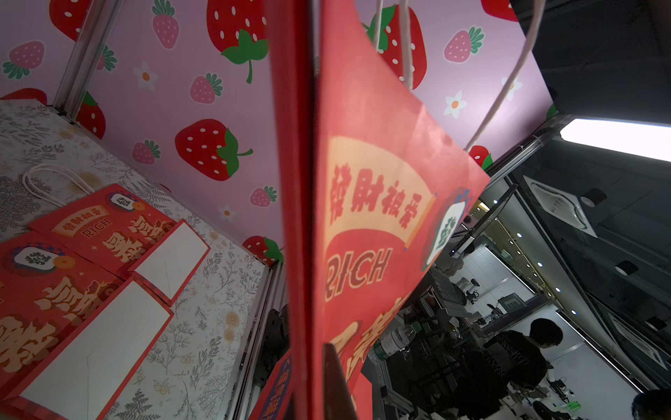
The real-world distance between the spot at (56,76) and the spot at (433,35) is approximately 36 inches.
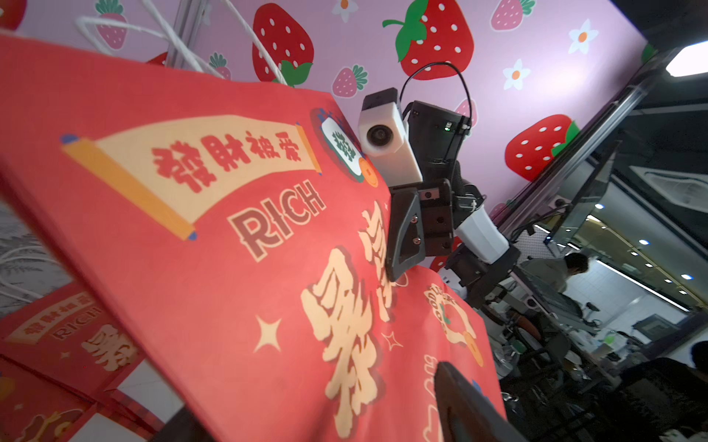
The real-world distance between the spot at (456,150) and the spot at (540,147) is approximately 20 inches.
